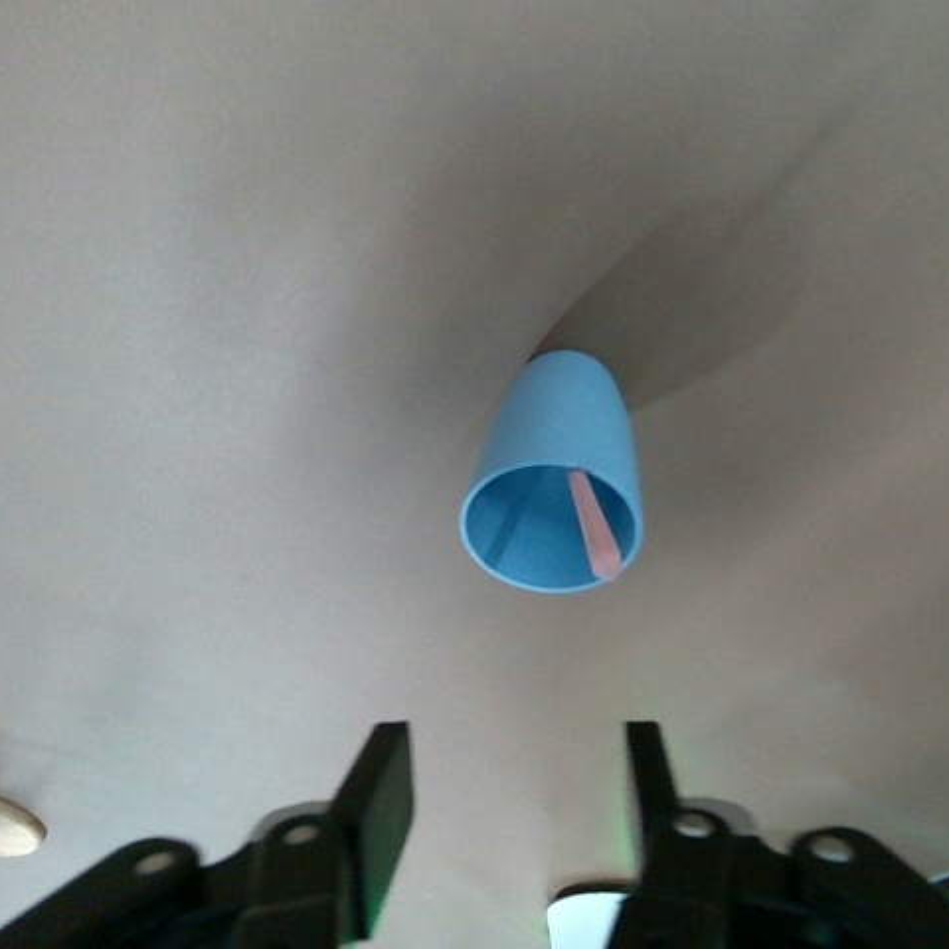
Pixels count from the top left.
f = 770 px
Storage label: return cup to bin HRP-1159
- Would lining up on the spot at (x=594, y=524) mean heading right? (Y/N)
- Y
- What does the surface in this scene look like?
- It is a plain, smooth, greyish-white surface with soft shadows on it.
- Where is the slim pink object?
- Inside the blue cup
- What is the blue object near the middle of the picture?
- It is a blue cup.
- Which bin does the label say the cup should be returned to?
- The label says the cup goes to bin HRP-1159.
